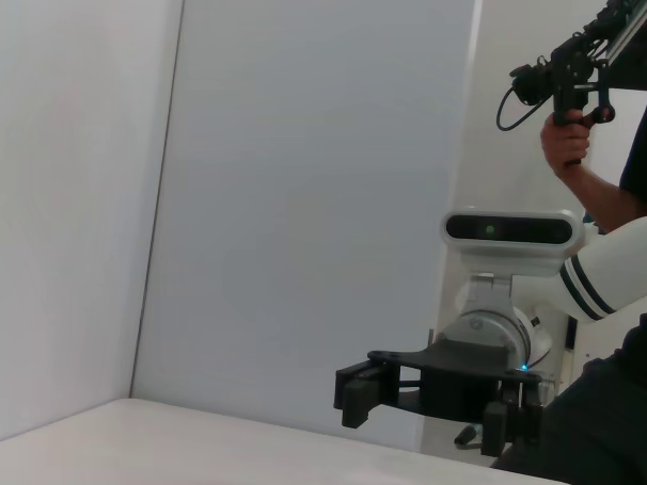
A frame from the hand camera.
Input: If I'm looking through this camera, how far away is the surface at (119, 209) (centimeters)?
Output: 79
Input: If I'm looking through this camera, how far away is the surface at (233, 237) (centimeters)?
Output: 87
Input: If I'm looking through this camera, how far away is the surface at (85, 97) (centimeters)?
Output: 69
